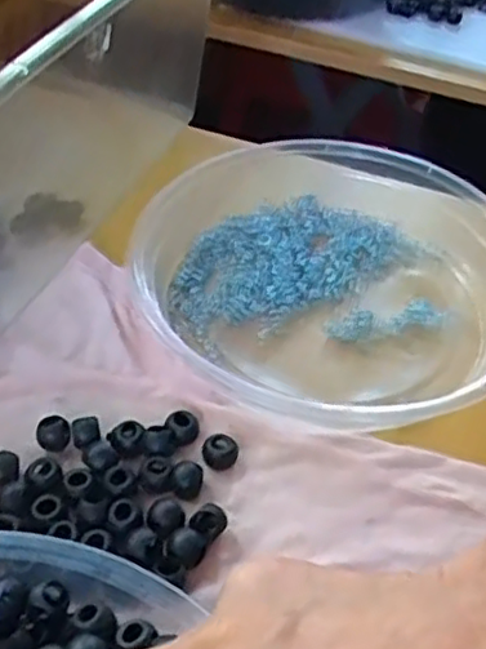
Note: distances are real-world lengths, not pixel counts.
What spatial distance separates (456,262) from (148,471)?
21.8 cm

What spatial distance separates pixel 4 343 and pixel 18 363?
0.047ft

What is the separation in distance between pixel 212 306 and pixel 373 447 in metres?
0.114

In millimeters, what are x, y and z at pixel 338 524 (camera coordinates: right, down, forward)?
(40, 84, 328)

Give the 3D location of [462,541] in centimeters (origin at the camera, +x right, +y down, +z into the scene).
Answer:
(9.1, 9.0, 32.4)

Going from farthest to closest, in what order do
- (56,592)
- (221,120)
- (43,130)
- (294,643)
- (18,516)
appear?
1. (221,120)
2. (43,130)
3. (18,516)
4. (56,592)
5. (294,643)

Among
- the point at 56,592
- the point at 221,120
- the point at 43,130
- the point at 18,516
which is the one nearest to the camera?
the point at 56,592

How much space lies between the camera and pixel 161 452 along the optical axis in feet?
1.110

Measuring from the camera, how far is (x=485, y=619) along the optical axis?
185 millimetres

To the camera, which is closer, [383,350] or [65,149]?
[383,350]

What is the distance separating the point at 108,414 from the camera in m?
0.359

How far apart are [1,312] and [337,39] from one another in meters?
0.498

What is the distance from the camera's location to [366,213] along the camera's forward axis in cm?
46.6

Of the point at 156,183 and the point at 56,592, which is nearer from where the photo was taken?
the point at 56,592

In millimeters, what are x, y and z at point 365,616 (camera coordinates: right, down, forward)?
(29, 70, 187)

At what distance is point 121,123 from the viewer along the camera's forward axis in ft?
1.686

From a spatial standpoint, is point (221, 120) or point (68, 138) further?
point (221, 120)

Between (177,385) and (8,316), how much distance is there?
89 millimetres

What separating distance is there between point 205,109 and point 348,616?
94.4 centimetres

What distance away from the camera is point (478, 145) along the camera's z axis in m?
0.918

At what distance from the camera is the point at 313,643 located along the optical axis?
0.597 feet

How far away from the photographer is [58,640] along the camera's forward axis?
0.274 meters

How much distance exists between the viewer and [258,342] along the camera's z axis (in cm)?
39.6
